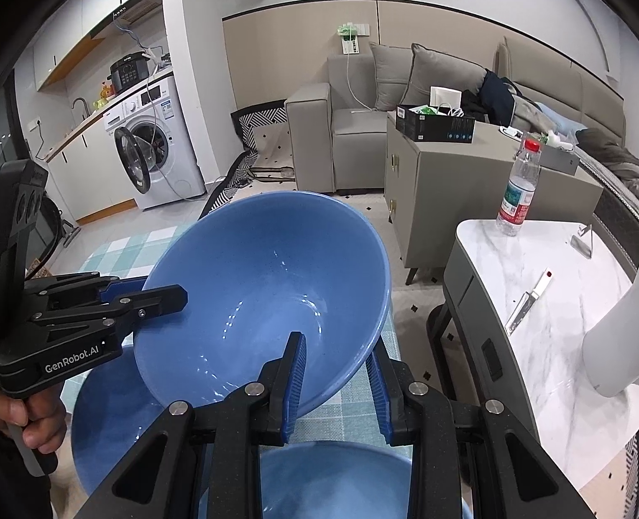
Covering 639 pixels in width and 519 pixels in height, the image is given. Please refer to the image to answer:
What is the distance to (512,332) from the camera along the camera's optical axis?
1.009 feet

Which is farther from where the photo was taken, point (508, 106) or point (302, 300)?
point (508, 106)

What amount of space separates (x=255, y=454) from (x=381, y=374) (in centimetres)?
5.2

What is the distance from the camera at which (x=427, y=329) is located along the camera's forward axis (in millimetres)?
705

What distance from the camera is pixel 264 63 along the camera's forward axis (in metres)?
1.365

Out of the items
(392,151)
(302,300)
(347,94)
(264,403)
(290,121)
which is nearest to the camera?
(264,403)

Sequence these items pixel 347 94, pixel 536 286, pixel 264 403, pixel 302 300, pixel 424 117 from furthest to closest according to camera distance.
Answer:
pixel 347 94, pixel 424 117, pixel 536 286, pixel 302 300, pixel 264 403

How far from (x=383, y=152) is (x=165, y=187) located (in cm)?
136.3

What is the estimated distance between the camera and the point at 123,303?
115 mm

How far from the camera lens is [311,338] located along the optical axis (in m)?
0.177

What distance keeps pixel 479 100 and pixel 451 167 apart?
925mm

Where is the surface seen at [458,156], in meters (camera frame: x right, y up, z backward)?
(0.304, 0.237, -0.479)

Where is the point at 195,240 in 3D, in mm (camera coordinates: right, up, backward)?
(-99, 16, -188)

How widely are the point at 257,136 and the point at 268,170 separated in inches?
15.34

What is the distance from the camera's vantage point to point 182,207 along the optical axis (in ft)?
4.911

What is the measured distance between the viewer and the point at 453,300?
52.3cm

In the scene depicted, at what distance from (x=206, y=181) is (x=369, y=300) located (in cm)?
164.6

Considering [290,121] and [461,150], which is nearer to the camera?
[461,150]

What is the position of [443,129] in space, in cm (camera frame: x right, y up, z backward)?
(29.0, 32.1, -50.8)

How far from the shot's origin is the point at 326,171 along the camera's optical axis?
118.9cm

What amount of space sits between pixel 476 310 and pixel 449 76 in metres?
1.165

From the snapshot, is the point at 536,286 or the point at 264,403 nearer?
the point at 264,403

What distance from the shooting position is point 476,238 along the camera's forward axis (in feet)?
1.540
